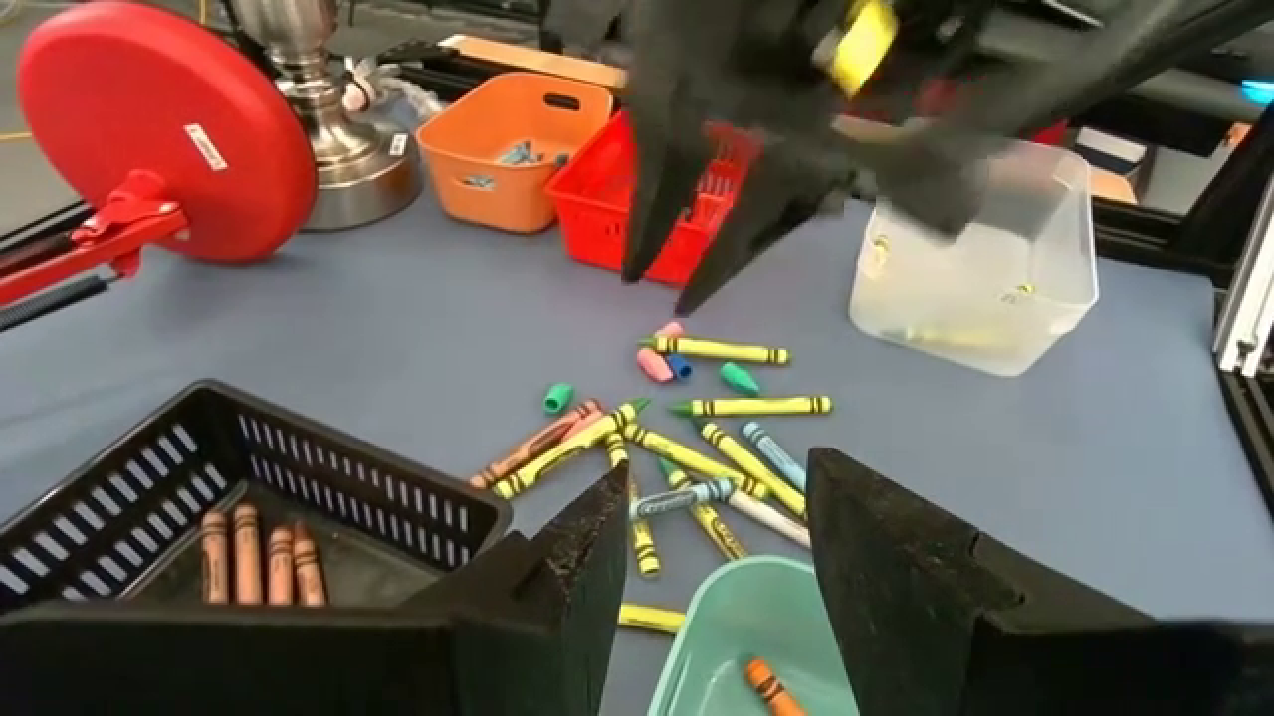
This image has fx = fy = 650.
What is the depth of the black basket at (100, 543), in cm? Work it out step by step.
Physical size: about 15.1 cm
Edges: (40, 499), (472, 490)
Apparent size = sqrt((472 - 40)^2 + (499 - 490)^2) = 432 px
Depth = focal length * physical size / apparent size = 650 * 15.1 / 432 = 22.7 cm
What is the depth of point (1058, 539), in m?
0.31
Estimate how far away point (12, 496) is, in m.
0.29
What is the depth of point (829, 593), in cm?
9.1
